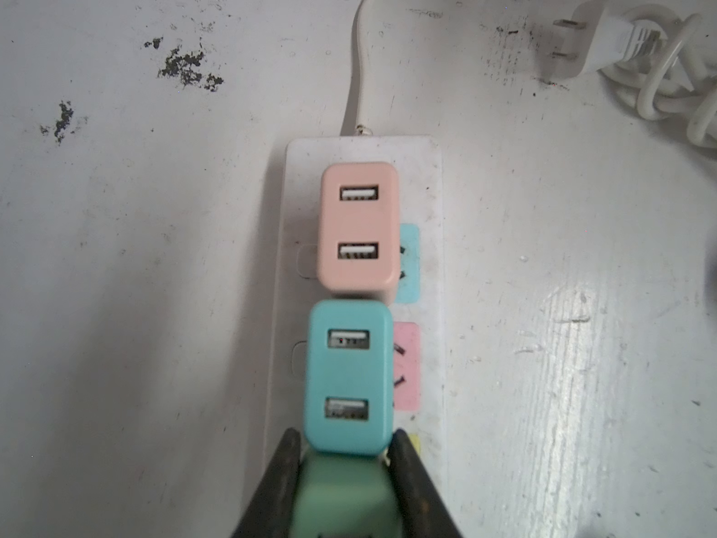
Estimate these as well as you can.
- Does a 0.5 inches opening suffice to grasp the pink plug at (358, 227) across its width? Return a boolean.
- False
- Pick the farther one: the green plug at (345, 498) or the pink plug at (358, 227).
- The pink plug.
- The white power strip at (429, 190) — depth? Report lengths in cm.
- Roughly 14.4 centimetres.
